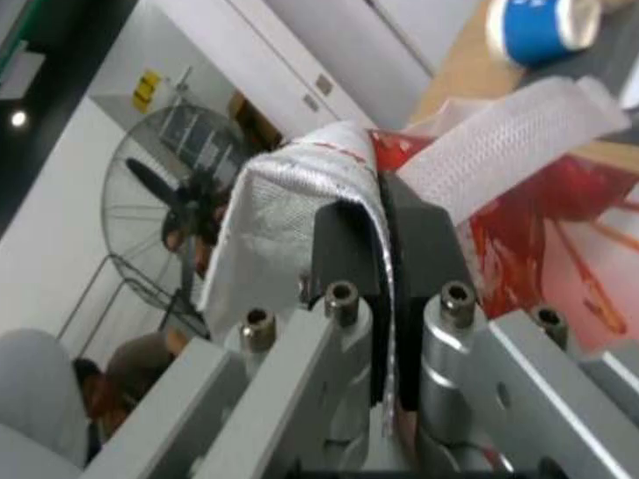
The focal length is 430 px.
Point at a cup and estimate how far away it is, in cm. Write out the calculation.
Position in the image: (537, 26)
Endpoints: (486, 26), (598, 27)
Size in pixels = sqrt((598 - 486)**2 + (27 - 26)**2) = 112 px
Real size ~ 13.0 cm
Distance = focal length * real size / size in pixels = 430 * 13.0 / 112 = 49.9 cm
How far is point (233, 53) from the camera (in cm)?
121.3
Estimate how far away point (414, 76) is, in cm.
132.5
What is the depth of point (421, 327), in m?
0.096
